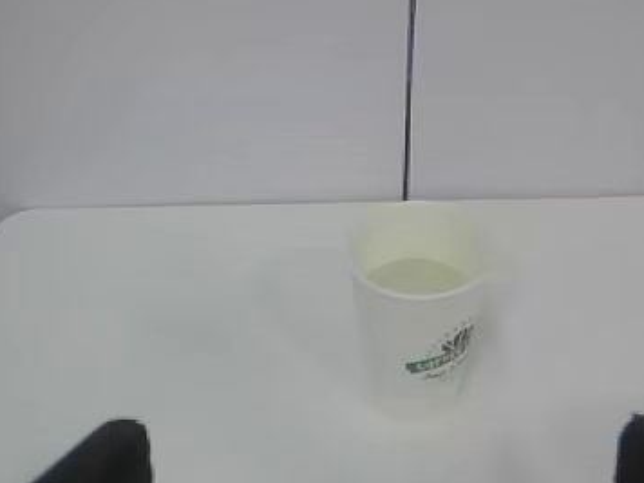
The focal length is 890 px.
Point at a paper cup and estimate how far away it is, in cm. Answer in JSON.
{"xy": [416, 254], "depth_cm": 53.7}
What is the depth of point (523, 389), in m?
0.566
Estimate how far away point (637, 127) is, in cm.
70.0
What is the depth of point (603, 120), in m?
0.695
